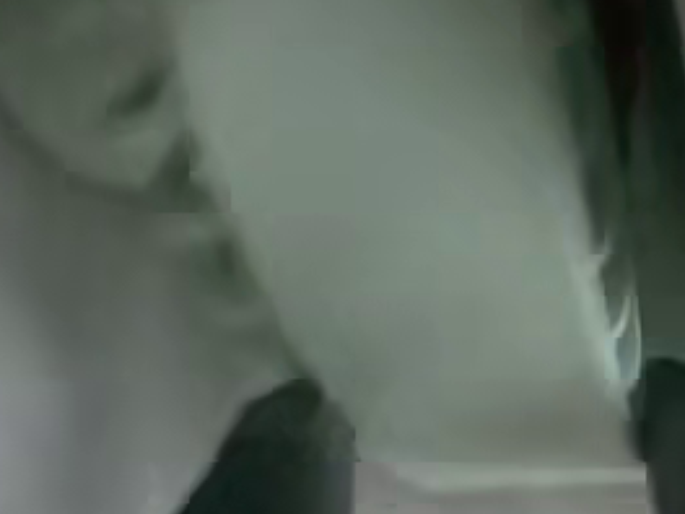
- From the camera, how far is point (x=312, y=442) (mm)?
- Roughly 80mm.
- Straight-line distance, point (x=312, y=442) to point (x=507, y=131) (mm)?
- Roughly 29mm.
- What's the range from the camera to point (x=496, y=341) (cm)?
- Approximately 8cm.
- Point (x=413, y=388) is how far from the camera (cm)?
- Approximately 9cm.
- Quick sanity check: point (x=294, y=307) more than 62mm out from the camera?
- Yes.
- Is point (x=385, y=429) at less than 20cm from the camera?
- Yes.
